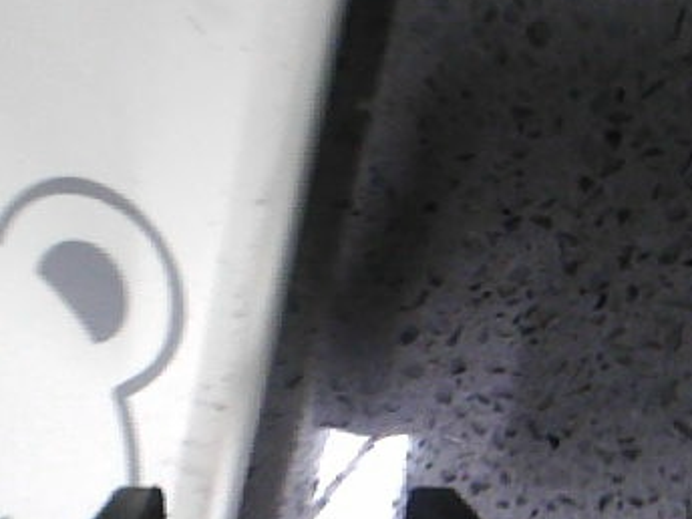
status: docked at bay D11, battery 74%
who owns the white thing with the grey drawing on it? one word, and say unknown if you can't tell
unknown
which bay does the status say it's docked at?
it's docked at bay D11.
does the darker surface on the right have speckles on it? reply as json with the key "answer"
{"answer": "yes"}
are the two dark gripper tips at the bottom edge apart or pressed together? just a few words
they're apart
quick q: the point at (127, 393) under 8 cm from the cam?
no
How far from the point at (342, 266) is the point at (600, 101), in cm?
It comes to 4.0 cm.
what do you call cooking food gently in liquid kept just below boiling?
simmering
